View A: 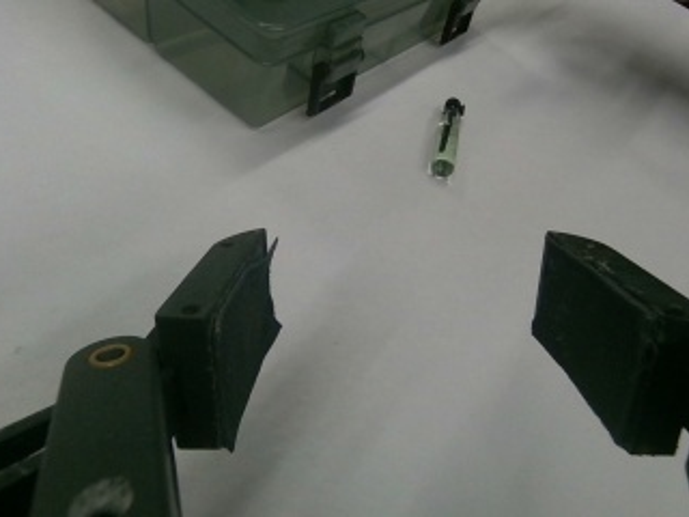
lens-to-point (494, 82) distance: 26.7 centimeters.
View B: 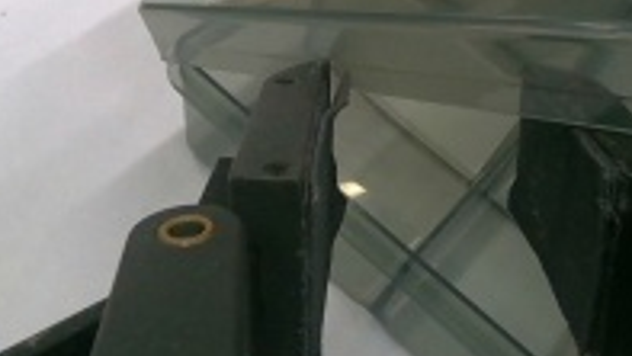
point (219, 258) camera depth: 7.1 centimeters.
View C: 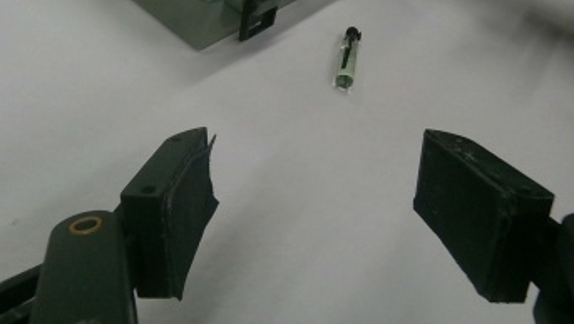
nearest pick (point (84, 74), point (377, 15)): Point (84, 74).
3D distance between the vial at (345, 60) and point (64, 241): 18.2 centimeters.
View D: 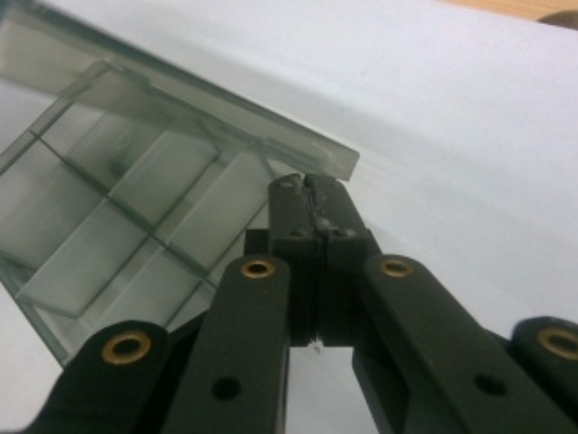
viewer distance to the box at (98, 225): 19.6 centimeters.
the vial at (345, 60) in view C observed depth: 21.2 centimeters.
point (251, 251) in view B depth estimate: 7.9 centimeters.
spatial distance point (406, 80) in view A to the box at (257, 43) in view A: 10.6 centimeters.
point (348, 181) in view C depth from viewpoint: 17.5 centimeters.
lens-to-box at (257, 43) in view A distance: 16.0 centimeters.
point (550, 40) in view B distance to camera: 7.9 centimeters.
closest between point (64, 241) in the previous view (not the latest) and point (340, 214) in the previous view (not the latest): Point (64, 241) in the previous view (not the latest).
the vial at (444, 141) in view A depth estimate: 21.1 centimeters.
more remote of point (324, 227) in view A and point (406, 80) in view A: Point (406, 80) in view A.
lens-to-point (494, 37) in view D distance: 22.8 centimeters.
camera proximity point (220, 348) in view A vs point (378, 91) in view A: Point (220, 348) in view A.
